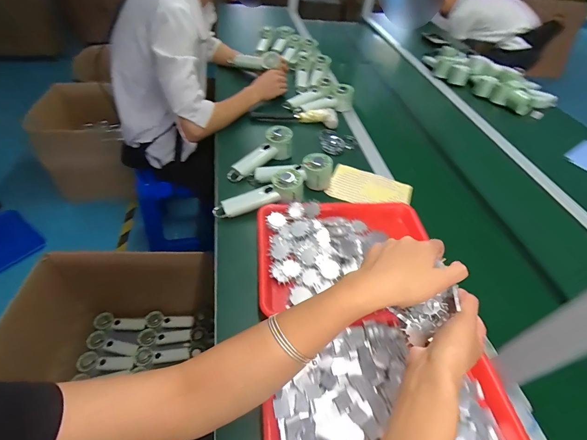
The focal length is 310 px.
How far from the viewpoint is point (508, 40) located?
5.345ft

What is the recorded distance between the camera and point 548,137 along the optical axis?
107.1cm

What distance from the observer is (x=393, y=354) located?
456 millimetres

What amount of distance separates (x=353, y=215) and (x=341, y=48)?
131.7 centimetres

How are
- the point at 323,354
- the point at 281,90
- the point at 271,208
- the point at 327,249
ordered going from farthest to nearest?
the point at 281,90
the point at 271,208
the point at 327,249
the point at 323,354

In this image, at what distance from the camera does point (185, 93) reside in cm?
76.2

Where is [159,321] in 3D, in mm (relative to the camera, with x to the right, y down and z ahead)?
(-493, 373, 1123)

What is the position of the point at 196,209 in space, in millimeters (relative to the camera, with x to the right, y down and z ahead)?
(-462, -48, 1452)

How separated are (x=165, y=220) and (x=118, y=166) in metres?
0.31

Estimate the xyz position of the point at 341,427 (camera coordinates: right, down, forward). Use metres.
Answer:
(0.062, 0.268, 0.394)

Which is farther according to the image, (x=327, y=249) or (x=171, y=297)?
(x=171, y=297)

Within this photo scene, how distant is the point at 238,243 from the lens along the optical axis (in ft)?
2.14

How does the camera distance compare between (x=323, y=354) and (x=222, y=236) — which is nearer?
(x=323, y=354)

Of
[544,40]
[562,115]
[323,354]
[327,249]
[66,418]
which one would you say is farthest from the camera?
[544,40]

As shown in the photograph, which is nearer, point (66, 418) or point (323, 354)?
point (66, 418)

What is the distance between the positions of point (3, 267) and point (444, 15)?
250.9cm

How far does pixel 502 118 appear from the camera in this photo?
1120 mm

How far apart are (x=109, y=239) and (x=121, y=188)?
33.4 centimetres

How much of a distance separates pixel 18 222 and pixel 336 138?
1.37 metres

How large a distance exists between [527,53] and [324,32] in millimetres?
1178

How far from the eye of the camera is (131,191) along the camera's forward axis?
4.476 ft

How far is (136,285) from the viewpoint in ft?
3.63

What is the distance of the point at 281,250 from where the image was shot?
567 mm
